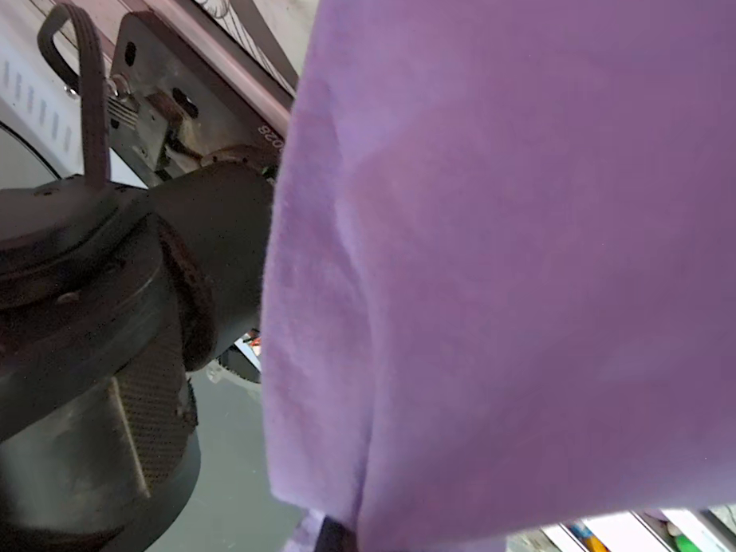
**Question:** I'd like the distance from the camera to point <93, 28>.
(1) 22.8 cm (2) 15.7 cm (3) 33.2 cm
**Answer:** 1

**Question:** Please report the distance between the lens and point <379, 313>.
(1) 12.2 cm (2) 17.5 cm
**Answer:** 1

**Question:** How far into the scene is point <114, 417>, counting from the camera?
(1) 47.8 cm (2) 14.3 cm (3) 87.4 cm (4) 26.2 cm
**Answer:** 2

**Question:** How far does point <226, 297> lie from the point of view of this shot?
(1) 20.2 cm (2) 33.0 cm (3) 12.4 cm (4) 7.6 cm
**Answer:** 1

